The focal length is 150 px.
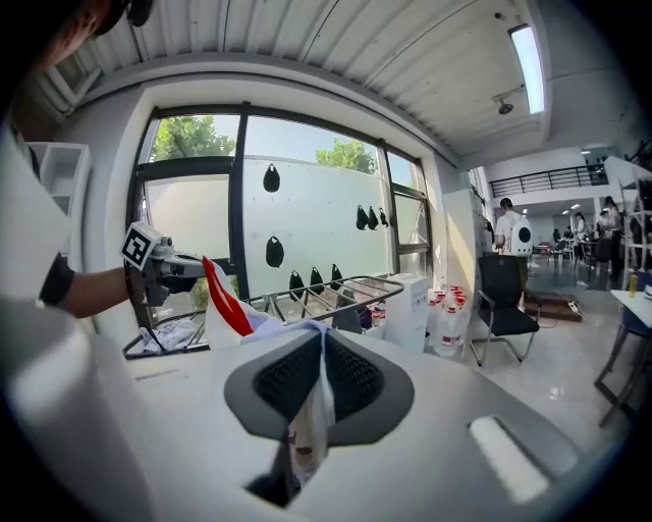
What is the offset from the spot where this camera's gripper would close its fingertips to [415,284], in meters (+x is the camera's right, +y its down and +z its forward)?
(0.696, 0.179, 0.998)

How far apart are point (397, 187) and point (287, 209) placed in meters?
1.456

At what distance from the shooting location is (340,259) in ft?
4.990

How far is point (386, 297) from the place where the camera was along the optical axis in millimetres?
691

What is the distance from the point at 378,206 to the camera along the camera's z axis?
1737 millimetres

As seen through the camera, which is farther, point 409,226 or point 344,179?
point 409,226

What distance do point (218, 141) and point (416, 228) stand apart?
2563 mm

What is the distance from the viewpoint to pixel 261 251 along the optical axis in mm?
1197

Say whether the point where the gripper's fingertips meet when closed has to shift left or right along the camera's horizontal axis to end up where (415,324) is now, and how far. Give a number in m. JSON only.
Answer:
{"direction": "right", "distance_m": 0.748}

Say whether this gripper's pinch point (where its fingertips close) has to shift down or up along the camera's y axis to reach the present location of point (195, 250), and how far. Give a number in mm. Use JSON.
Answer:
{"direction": "up", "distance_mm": 94}

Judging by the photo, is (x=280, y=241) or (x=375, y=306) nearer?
(x=280, y=241)

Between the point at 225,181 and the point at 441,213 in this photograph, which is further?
the point at 441,213

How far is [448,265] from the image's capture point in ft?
6.247

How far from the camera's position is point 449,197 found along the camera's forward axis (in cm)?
176.6

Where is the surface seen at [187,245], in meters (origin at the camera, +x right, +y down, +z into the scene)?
(-1.103, -0.081, 0.970)

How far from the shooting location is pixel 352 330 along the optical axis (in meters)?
1.219

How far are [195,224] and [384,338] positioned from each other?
6.413 ft

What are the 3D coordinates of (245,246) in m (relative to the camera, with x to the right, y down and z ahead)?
(-0.656, -0.074, 1.138)

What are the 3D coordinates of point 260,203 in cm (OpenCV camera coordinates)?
(-55.4, -43.0, 117.7)

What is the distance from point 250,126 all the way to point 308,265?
4.640ft

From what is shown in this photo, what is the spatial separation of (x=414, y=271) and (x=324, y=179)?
72.36 inches

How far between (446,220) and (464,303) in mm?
1211

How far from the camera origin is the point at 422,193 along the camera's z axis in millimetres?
2069

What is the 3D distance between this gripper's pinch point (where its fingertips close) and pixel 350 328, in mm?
1266

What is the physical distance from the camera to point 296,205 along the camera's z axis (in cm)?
131.2
